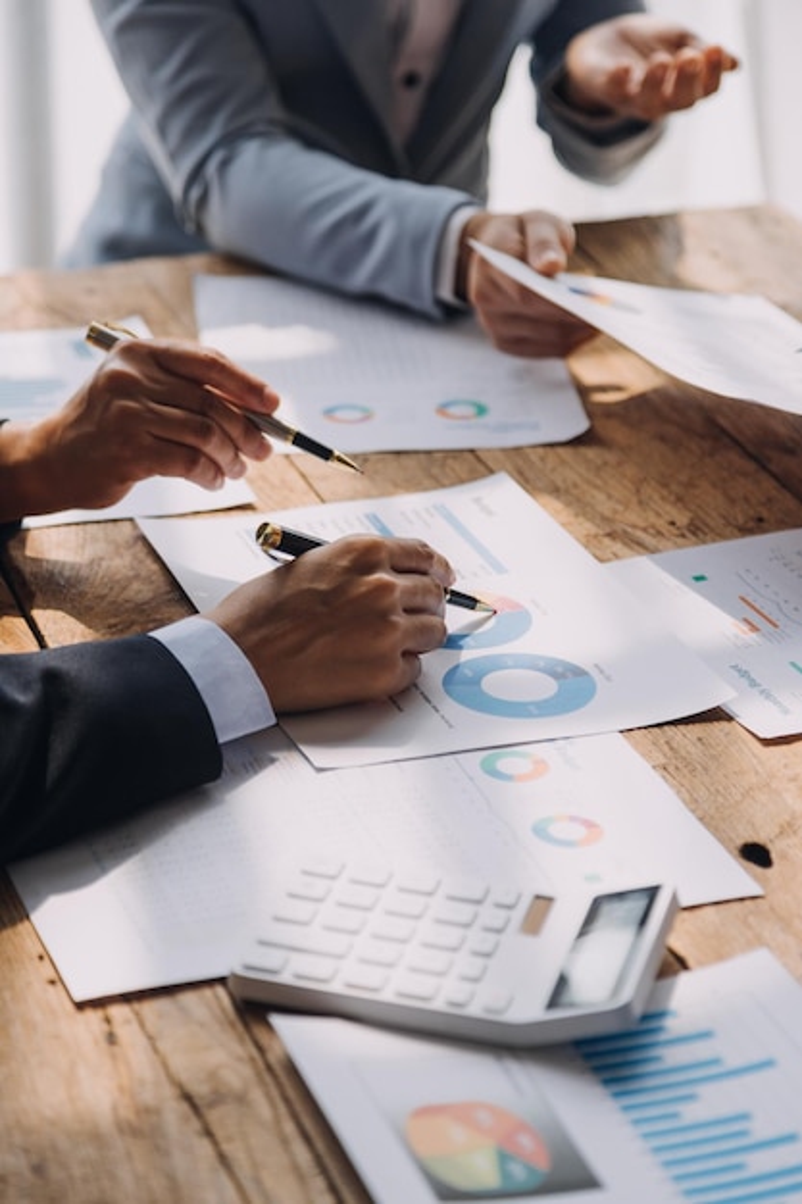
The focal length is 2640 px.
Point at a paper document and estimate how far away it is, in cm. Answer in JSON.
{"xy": [368, 816], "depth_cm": 103.4}
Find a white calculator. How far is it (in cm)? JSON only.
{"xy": [456, 954], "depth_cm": 94.8}
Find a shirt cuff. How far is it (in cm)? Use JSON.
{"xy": [220, 676], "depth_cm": 108.3}
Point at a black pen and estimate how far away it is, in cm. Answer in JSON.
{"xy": [258, 420], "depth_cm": 123.7}
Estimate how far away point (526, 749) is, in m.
1.08
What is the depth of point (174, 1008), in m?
0.95
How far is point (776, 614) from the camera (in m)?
1.19
